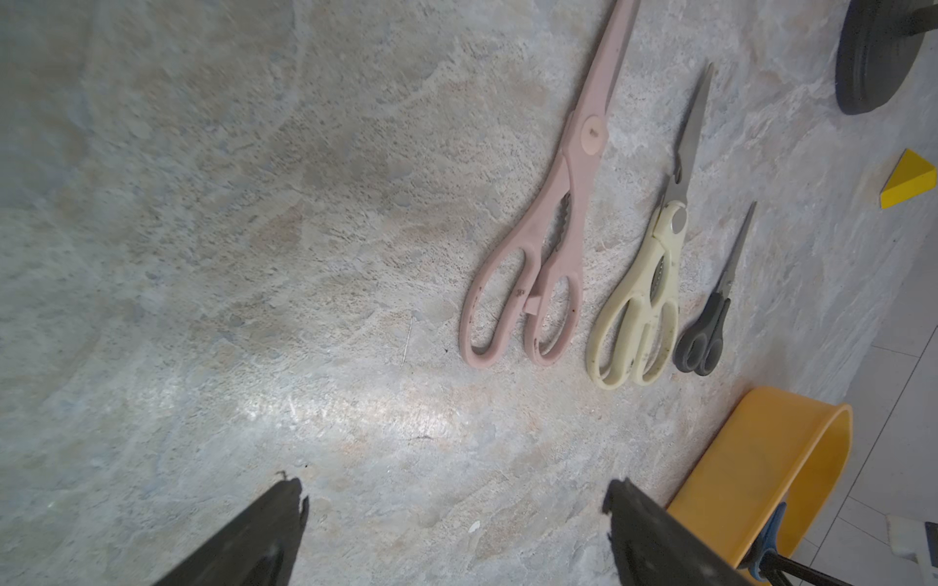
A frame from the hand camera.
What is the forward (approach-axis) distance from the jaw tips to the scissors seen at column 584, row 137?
11.7 cm.

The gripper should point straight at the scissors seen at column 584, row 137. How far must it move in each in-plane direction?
The offset is 6.3 cm right and 8.5 cm up.

